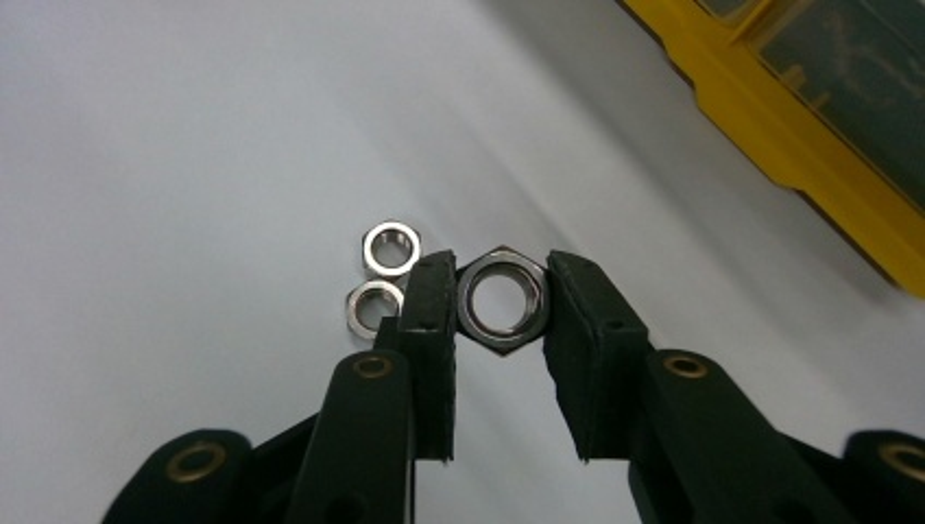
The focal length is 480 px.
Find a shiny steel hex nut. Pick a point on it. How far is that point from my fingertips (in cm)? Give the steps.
Where the fingertips would meet: at (498, 289), depth ≈ 11.2 cm
Shiny steel hex nut: at (393, 232), depth ≈ 17.5 cm
Ahead = object depth - fingertip depth = 17.5 - 11.2 = 6.3 cm
Right of the fingertips ≈ -3.4 cm
Down from the fingertips ≈ -1.7 cm
Total distance = √(ahead² + right² + down²) = √(6.3² + (-3.4)² + (-1.7)²) = 7.4 cm
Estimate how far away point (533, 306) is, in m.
0.104
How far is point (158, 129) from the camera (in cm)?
18.3
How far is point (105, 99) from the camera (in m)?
0.184
